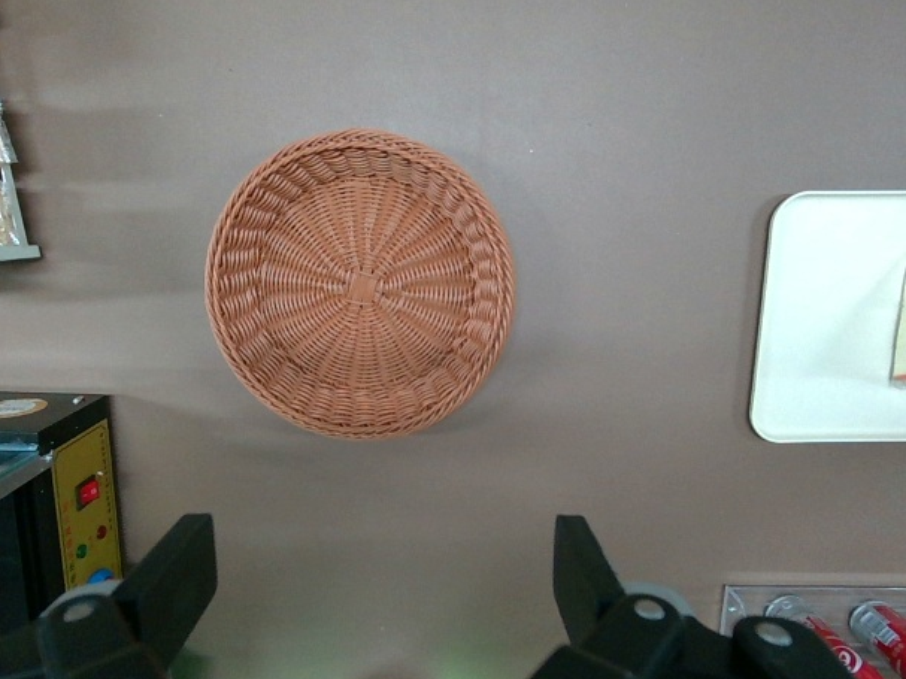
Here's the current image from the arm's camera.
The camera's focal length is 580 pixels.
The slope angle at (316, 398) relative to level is 54 deg.
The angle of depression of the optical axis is 79 deg.
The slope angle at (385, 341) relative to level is 3 deg.
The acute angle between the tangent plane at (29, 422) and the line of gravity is 2 deg.
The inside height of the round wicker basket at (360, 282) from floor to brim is 5 centimetres.
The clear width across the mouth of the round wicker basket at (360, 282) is 27 centimetres.
